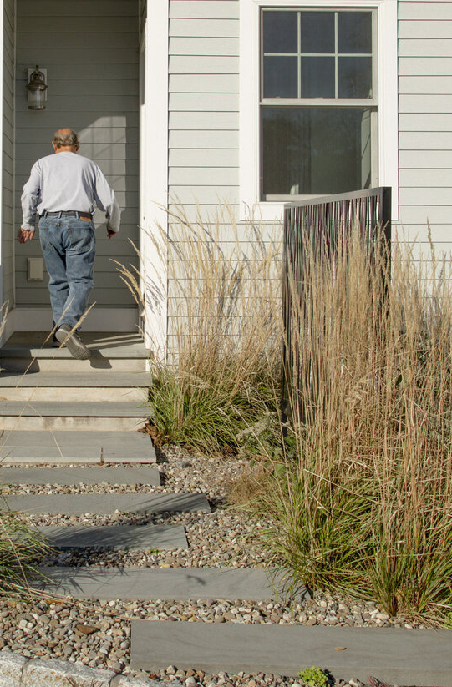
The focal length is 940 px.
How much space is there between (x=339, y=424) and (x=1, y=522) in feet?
4.31

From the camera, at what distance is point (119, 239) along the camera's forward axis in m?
8.06

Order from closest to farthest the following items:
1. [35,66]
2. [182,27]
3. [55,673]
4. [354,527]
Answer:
[55,673]
[354,527]
[182,27]
[35,66]

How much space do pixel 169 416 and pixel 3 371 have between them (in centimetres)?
131

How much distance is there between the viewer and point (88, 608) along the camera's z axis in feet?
11.0

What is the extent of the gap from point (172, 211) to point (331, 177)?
1.24 metres

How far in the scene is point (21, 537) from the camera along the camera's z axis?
3.79 m

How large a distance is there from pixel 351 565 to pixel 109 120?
537 cm

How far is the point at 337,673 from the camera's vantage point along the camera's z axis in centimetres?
303

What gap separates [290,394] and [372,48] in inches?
128

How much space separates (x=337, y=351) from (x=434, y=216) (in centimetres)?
333

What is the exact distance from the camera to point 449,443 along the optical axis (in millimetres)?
3464

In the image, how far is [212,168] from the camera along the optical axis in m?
6.51

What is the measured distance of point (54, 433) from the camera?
18.4 feet

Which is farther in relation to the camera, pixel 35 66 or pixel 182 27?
pixel 35 66

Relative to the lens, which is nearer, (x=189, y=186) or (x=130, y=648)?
(x=130, y=648)

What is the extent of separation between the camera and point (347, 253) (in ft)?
13.8

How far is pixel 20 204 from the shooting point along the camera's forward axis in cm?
769

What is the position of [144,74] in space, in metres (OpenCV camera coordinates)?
(-0.61, -2.02, 6.87)

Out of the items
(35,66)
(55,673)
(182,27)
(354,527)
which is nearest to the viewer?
(55,673)

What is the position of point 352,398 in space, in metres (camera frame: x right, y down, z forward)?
(0.47, 0.20, 3.59)

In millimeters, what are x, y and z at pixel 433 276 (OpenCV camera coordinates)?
(902, -300, 4171)

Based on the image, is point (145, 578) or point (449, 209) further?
point (449, 209)
